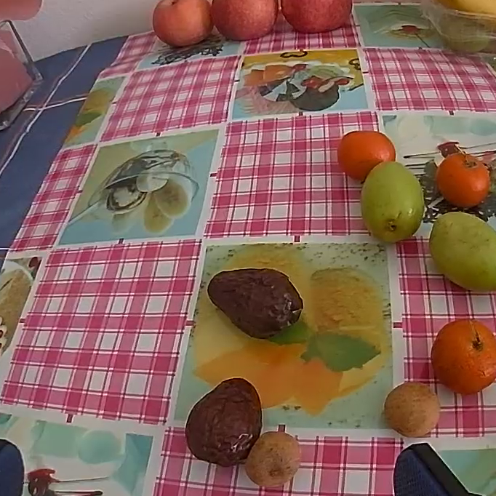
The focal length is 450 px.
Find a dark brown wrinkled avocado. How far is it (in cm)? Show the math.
Location: (260, 300)
Opposite edges: (232, 322), (281, 272)
Span in the image = sqrt((281 - 232)^2 + (322 - 272)^2) = 70 px
Real span ≈ 3.6 cm
Depth = focal length * real span / span in the image = 450 * 3.6 / 70 = 23.1 cm
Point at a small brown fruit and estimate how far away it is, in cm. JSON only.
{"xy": [271, 465], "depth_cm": 18.7}
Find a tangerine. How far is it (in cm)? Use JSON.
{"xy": [361, 149], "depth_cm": 25.9}
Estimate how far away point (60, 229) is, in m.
0.341
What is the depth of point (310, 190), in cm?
29.0
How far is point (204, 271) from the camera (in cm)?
27.9
